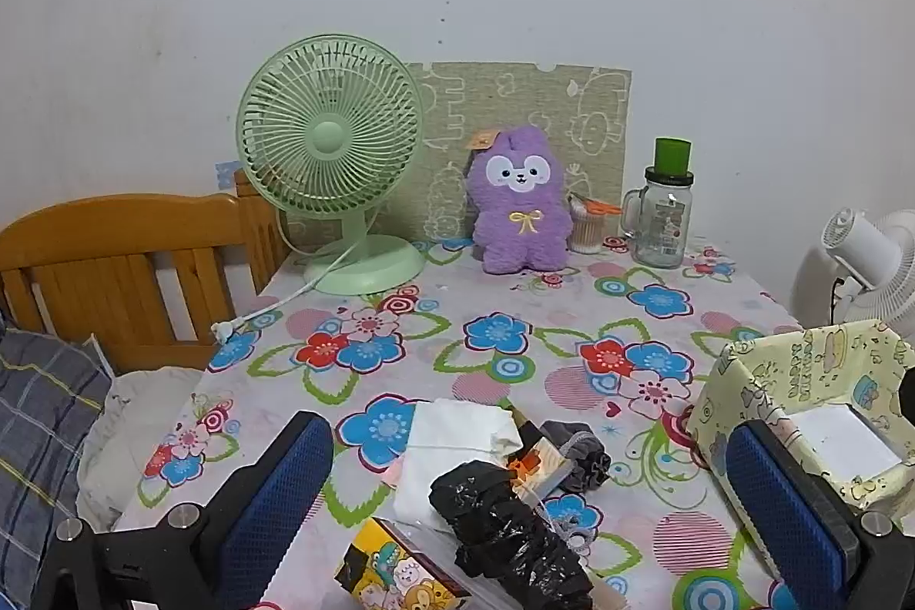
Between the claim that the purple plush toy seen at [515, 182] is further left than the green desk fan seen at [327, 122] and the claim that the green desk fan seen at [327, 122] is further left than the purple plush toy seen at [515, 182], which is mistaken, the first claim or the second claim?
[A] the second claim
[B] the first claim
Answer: B
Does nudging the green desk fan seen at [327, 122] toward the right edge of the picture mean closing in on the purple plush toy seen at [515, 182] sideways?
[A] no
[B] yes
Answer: B
